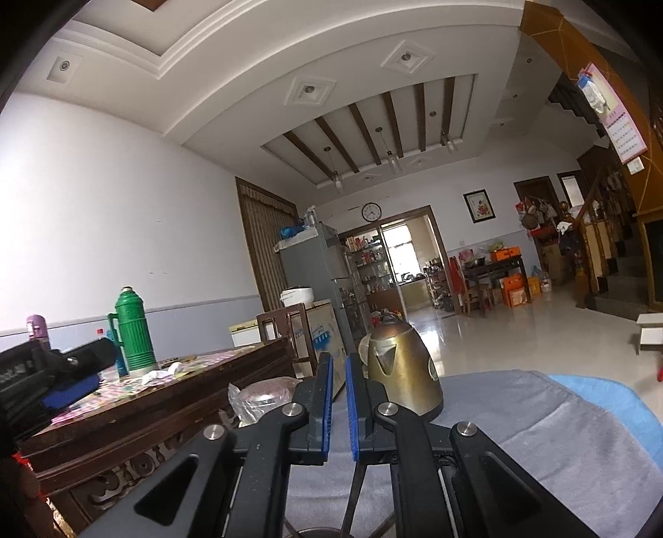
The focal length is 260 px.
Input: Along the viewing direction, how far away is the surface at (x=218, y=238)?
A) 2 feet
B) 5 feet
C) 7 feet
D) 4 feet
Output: C)
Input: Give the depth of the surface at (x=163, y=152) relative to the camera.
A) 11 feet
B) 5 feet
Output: B)
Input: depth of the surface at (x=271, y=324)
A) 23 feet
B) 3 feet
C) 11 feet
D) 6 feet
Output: D)
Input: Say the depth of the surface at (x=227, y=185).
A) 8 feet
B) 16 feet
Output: A)
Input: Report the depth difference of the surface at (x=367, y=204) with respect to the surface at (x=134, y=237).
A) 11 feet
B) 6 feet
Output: A)
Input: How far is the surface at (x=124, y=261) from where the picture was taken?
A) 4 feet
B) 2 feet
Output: A)
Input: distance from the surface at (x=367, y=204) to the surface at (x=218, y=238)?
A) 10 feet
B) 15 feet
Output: A)
